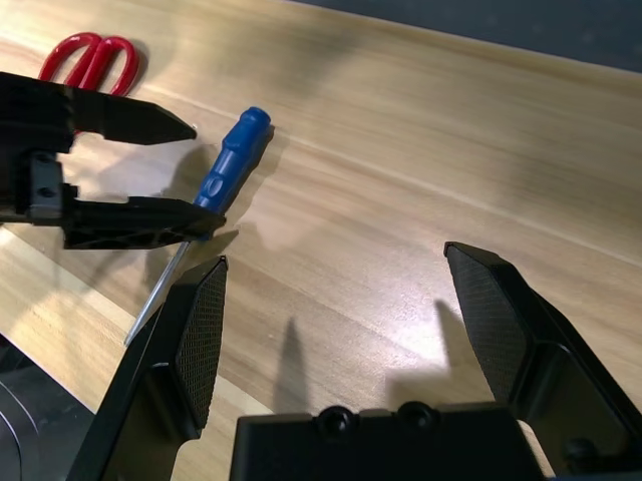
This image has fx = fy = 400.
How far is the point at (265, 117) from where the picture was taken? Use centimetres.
25.1 centimetres
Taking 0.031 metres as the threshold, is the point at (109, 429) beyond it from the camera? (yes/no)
yes
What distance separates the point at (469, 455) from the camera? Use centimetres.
5.8 centimetres
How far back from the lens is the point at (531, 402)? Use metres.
0.087 metres
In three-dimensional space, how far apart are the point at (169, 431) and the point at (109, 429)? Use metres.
0.022 metres
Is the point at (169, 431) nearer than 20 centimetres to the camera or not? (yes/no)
yes
